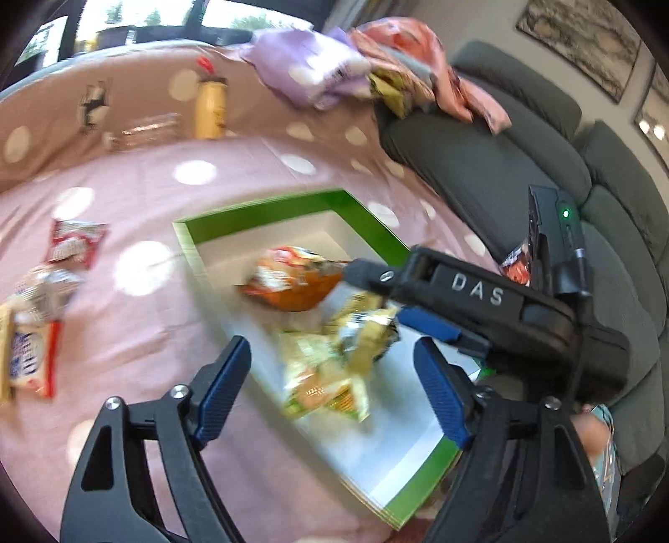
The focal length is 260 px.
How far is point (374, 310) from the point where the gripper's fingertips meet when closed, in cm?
7.8

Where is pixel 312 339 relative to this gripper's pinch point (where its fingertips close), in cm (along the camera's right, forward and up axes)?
(-1.9, 7.6, -2.0)

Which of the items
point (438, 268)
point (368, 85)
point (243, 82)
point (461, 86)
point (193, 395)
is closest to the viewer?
point (193, 395)

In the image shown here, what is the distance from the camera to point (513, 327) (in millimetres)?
76

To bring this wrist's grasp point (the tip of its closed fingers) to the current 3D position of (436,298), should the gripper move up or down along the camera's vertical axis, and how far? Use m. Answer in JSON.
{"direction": "up", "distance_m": 0.025}

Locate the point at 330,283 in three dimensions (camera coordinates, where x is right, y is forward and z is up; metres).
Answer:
(-0.004, 0.232, -0.010)

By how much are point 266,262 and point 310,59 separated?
549 mm

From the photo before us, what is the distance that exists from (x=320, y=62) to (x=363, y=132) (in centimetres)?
27.6

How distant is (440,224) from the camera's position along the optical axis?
1.846ft

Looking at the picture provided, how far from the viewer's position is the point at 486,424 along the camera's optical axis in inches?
2.16

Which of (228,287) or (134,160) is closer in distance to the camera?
(228,287)

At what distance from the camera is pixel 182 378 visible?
6.50 inches

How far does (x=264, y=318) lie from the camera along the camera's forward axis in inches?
9.05

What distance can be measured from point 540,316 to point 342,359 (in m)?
0.154

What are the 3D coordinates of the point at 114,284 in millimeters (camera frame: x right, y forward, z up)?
(-217, 182, -11)

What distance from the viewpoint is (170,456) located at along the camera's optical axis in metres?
0.043

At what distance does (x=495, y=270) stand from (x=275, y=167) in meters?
0.557

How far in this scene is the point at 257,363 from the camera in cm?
20.0

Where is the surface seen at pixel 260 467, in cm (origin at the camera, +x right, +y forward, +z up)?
(-5.6, 14.3, -14.3)

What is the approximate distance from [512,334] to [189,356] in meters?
0.218

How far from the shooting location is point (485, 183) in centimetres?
60.2

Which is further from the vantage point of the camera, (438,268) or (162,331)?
(162,331)

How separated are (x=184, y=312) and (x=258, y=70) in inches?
20.20

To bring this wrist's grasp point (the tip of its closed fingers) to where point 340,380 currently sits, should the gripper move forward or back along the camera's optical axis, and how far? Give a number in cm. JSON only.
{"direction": "forward", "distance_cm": 5.8}

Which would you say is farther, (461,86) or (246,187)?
(461,86)

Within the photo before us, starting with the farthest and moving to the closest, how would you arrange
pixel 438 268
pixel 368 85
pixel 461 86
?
pixel 461 86 > pixel 368 85 > pixel 438 268

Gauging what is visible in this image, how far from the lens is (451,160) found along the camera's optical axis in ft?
2.101
